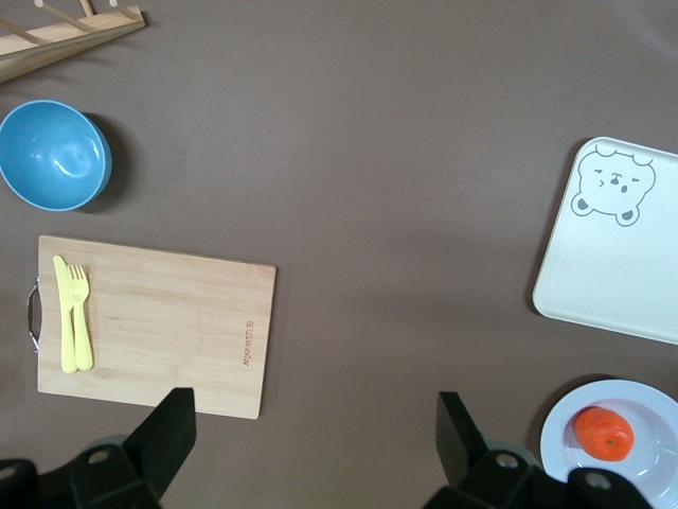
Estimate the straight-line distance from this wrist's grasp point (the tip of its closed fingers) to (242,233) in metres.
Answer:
0.449

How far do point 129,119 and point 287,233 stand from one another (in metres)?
0.262

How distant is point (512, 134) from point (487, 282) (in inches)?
8.41

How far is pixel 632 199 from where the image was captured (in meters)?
0.591

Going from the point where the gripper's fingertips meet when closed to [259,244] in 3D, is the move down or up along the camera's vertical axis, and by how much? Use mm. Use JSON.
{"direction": "up", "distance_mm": 83}

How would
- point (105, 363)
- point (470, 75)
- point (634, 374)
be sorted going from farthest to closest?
point (634, 374)
point (105, 363)
point (470, 75)

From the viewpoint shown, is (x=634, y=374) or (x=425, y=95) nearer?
(x=425, y=95)

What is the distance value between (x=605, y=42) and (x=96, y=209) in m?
0.737

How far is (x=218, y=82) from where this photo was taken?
21.53 inches

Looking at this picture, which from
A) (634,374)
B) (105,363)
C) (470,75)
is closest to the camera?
(470,75)

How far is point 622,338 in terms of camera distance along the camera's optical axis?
2.070 ft

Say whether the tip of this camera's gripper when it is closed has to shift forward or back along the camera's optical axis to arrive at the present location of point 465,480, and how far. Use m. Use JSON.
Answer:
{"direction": "back", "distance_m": 0.069}

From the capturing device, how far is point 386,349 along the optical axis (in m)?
0.620

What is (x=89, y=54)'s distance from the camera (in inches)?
21.11

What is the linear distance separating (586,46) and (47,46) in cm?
69.3

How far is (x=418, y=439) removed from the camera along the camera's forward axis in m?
0.648

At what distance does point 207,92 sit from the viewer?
0.549 meters

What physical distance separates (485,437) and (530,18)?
61.6cm

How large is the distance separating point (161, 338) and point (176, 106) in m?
0.327

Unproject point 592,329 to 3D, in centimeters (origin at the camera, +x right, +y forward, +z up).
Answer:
(38.5, 62.6, -10.8)

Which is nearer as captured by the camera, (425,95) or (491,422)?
(425,95)

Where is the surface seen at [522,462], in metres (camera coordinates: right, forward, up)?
(0.046, 0.105, -0.052)

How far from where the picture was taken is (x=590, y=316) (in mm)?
617

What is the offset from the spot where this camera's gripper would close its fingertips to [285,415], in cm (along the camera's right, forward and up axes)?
(-7.8, 46.9, -17.9)

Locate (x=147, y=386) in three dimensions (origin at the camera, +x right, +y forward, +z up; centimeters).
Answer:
(-29.0, 60.7, -19.0)

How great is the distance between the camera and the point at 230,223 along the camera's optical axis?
1.901 ft

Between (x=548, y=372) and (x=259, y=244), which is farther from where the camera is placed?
(x=548, y=372)
